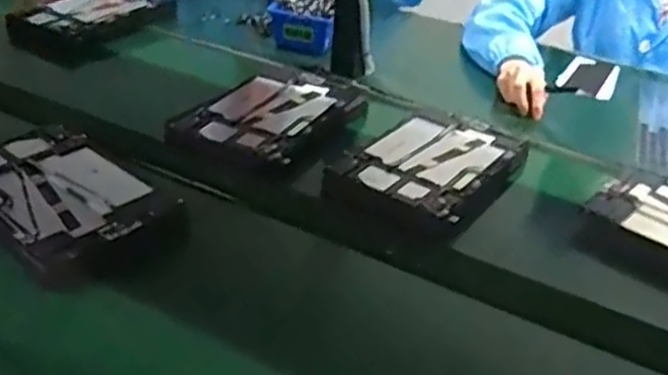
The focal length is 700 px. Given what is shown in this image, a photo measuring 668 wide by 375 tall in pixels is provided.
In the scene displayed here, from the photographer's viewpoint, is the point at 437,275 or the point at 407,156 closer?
the point at 437,275

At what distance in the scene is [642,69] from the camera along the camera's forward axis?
1.186 m

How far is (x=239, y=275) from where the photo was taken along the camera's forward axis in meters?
0.709

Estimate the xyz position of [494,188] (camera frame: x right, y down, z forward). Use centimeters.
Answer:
(18.9, 0.1, 83.0)

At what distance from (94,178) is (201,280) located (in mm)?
158

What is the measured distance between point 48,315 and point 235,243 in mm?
200

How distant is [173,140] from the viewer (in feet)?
2.766

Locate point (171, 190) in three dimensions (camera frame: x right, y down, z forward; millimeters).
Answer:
(-169, 3, 729)

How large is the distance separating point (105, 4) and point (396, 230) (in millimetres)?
713

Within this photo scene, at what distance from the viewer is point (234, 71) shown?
4.263 ft

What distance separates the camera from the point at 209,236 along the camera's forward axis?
717 millimetres

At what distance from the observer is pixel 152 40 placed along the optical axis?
3.954 feet

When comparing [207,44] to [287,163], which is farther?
[207,44]

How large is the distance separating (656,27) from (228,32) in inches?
28.55

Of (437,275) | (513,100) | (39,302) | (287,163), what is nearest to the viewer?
(39,302)

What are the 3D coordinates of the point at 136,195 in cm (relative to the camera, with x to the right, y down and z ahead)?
(-20.5, 0.8, 72.8)

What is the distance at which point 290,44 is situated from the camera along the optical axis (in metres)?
1.104

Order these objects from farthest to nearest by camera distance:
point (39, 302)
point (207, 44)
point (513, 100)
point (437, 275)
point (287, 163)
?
point (207, 44) > point (513, 100) > point (287, 163) > point (437, 275) > point (39, 302)

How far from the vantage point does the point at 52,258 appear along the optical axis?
0.633m

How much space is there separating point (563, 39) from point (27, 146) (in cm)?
105.6

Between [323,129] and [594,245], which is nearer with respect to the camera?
[594,245]

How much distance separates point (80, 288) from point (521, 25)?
811 millimetres

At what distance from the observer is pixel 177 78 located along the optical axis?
1.295m
